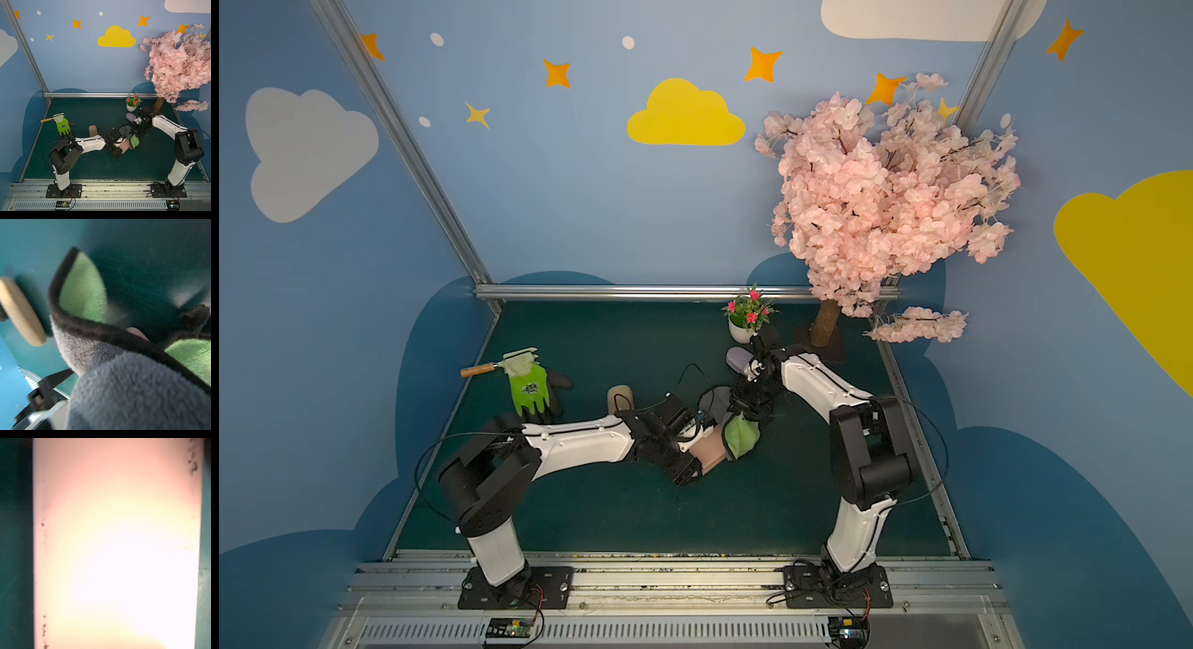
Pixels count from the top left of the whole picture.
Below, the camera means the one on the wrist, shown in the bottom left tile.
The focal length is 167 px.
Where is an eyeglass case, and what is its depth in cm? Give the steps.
Position in the image: (117, 569)
Edge pixels: (34, 563), (198, 563)
Size in pixels = 198 - 34 = 164 px
Actual size ≈ 7.0 cm
Depth = focal length * actual size / size in pixels = 167 * 7.0 / 164 = 7.1 cm
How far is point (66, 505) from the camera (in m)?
0.068
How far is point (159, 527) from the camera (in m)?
0.072
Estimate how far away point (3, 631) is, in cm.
9.0
